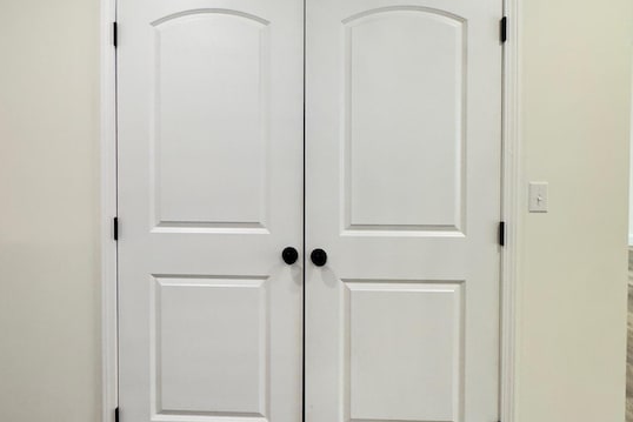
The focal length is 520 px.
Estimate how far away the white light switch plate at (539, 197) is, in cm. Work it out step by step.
Endpoints: (538, 182), (538, 213)
Physical size ≈ 12.6 cm
Size in pixels = 213 - 182 = 31 px
Distance from the camera = focal length · physical size / size in pixels = 520 · 12.6 / 31 = 211.4 cm
